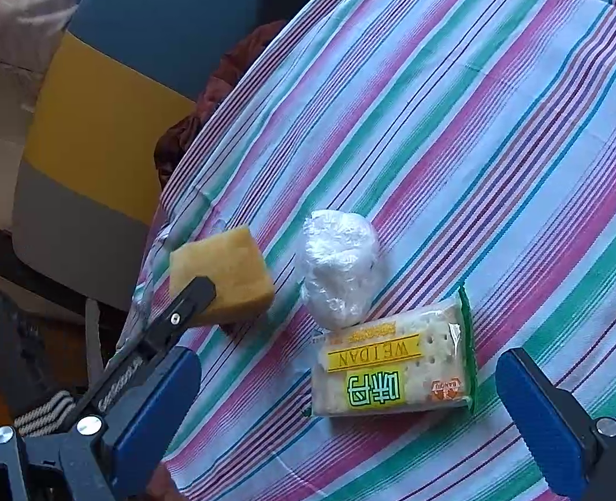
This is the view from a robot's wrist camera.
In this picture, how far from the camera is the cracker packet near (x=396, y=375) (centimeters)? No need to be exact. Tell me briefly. 16 cm.
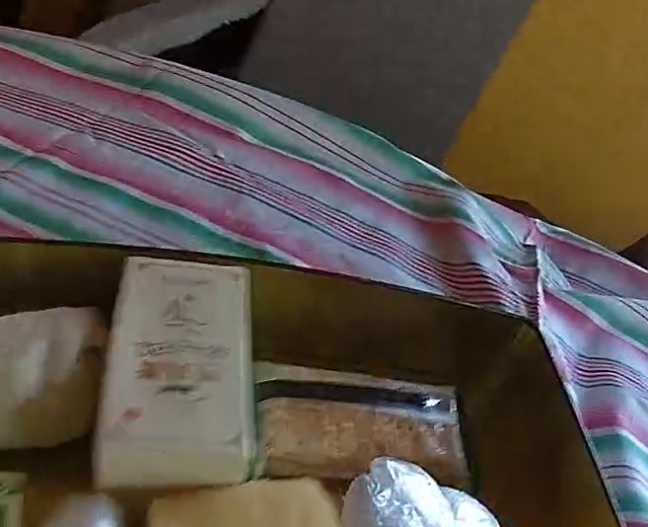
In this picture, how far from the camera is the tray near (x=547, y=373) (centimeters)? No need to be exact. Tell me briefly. 27 cm.
